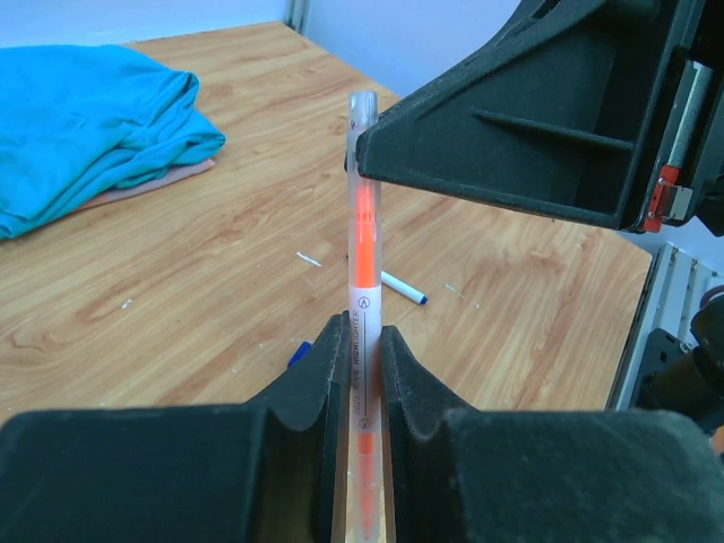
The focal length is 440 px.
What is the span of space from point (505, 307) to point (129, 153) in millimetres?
386

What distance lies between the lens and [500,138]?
0.127 m

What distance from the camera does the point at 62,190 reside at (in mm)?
349

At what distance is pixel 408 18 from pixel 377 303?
689 millimetres

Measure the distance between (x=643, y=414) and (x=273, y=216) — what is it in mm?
427

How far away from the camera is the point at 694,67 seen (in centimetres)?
12.0

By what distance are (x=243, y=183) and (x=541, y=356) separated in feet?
1.123

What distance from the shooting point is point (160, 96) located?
0.450 metres

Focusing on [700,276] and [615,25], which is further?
[700,276]

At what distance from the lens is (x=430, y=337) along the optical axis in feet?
1.294

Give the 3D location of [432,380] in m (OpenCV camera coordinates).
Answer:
(0.014, 0.023, 0.095)

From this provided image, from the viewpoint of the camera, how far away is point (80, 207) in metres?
0.373

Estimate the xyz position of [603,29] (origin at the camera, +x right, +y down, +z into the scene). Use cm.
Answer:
(6.9, -7.2, 12.8)

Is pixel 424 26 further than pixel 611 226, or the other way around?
pixel 424 26

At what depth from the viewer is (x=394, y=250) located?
1.498ft

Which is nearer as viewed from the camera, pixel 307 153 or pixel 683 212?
pixel 683 212

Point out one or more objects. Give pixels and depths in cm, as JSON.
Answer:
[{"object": "orange highlighter pen", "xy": [362, 260], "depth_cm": 12.8}]

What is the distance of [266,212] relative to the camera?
44.1 cm
